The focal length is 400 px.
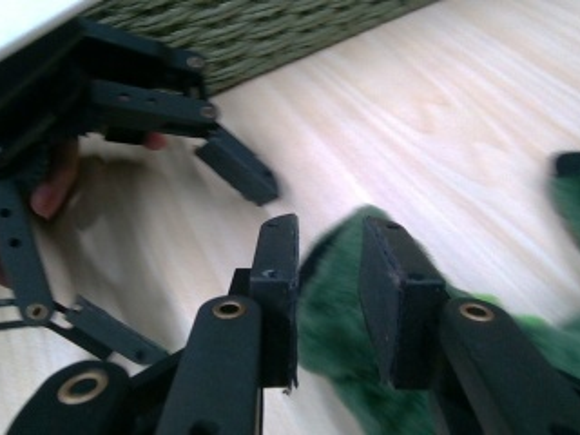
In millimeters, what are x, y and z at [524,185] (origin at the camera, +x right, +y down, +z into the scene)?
(109, -15, 182)

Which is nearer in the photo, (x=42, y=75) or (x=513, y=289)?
(x=42, y=75)

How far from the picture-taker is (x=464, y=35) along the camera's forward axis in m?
0.242

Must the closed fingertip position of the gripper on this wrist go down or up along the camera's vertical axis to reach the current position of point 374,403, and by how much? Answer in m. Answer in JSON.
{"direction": "down", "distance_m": 0.048}

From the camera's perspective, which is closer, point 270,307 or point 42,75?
point 270,307

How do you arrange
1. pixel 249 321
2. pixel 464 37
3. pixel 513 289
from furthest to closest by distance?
1. pixel 464 37
2. pixel 513 289
3. pixel 249 321

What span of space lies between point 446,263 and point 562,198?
56 millimetres

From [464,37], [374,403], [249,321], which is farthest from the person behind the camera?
[464,37]

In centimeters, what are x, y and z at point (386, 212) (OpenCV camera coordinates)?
(4.5, -0.2, 18.4)

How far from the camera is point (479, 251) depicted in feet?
0.550

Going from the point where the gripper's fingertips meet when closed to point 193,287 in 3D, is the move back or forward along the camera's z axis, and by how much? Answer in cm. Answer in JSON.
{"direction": "forward", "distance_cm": 6.5}

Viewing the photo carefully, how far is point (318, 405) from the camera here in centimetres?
14.5

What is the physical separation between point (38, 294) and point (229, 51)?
159mm

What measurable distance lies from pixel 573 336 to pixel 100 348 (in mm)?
158

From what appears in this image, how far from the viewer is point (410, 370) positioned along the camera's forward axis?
75mm

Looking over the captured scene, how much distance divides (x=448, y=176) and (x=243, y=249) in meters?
0.104

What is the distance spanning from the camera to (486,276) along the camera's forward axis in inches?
6.35

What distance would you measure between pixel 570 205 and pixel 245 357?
0.534ft

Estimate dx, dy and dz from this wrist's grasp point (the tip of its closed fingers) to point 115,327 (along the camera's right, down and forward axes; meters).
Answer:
(-0.070, 0.032, 0.025)

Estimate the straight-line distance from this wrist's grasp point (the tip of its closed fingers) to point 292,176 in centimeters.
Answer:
9.4

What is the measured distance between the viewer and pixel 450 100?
0.215 meters

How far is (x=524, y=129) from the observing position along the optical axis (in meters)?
0.199

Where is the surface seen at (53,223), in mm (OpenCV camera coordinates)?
(-126, 3, 208)

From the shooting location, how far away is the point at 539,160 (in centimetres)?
18.8

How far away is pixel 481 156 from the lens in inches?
7.61

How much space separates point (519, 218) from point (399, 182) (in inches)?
2.14

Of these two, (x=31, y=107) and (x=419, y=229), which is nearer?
(x=31, y=107)
